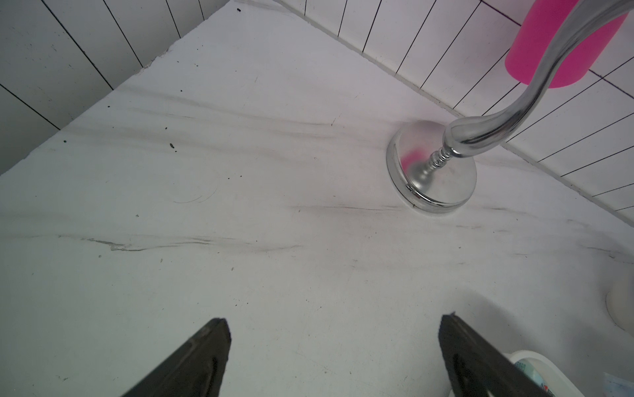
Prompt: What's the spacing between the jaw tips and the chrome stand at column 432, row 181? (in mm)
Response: 289

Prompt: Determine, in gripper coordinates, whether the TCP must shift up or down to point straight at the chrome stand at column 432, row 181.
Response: down

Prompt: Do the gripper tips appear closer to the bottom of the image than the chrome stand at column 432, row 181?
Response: yes

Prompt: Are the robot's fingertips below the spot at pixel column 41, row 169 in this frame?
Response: yes

